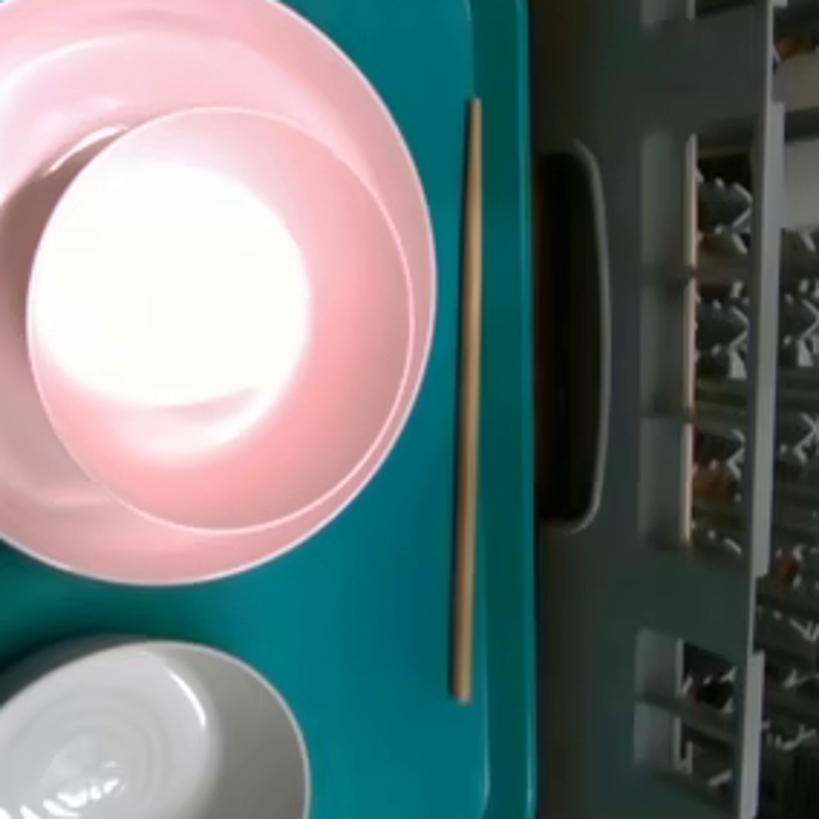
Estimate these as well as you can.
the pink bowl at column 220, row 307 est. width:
11.5 cm.
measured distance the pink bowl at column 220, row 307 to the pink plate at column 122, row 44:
8.4 cm.
